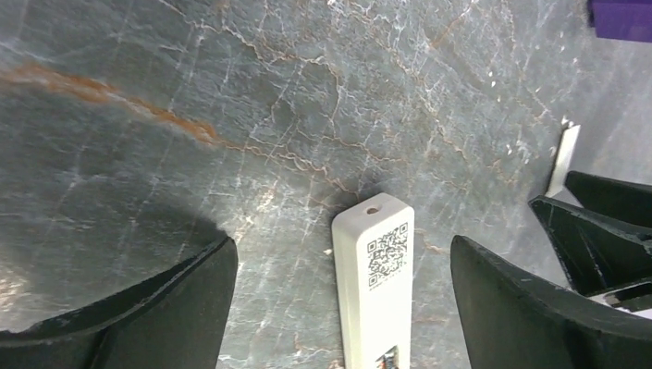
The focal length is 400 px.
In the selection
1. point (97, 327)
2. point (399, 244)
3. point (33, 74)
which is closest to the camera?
point (97, 327)

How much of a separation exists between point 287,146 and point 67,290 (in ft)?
0.276

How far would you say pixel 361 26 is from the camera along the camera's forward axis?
15.4 centimetres

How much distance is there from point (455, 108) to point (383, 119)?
5.3 cm

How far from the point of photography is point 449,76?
196 millimetres

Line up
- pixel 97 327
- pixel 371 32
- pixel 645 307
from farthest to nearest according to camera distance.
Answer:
pixel 645 307, pixel 371 32, pixel 97 327

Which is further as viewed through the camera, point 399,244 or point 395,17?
point 399,244

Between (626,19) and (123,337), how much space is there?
1.019ft

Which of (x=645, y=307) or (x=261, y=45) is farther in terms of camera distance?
(x=645, y=307)

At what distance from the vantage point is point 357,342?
0.665 feet

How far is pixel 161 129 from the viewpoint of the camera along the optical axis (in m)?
0.123

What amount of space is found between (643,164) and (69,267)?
2.066 ft

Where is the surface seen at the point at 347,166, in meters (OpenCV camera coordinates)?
(0.009, -0.008, 0.175)

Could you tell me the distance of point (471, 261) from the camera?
122 millimetres

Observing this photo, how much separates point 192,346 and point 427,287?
0.185 metres

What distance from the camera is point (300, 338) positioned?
0.198m

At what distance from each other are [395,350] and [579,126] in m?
0.243

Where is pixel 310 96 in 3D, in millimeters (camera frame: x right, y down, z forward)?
(-6, -33, 151)

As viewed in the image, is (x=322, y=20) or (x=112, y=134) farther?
(x=322, y=20)

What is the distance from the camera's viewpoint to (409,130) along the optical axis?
0.631ft

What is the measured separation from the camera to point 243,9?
0.411 feet

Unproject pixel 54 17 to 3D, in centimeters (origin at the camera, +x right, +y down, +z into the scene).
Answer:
(-6.5, -4.0, 9.9)

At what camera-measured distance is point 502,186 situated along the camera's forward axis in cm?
27.4
